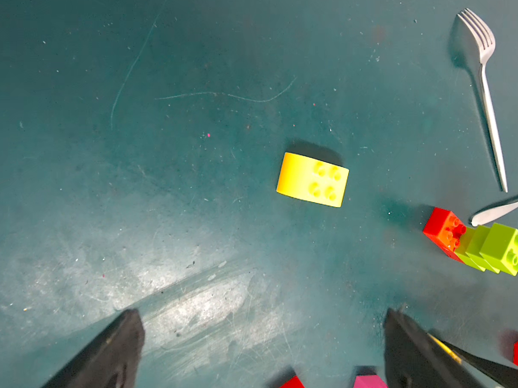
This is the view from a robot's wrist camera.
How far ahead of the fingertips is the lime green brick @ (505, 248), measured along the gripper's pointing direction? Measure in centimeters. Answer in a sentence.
In the gripper's forward direction, the gap from the tips to the lime green brick @ (505, 248) measures 13.5 centimeters.
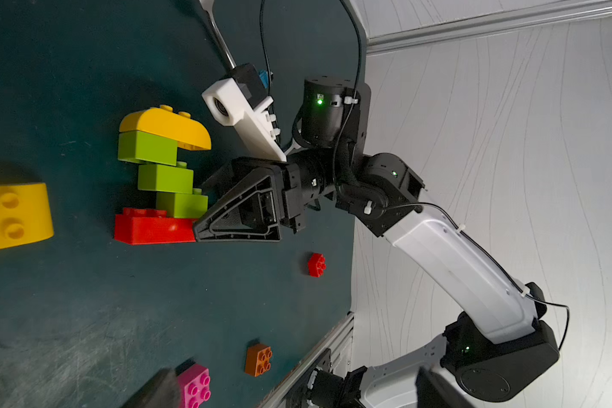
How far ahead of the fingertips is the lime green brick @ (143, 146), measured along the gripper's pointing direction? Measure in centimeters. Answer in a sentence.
In the gripper's forward direction, the gap from the tips to the lime green brick @ (143, 146) measures 15.1 centimeters.
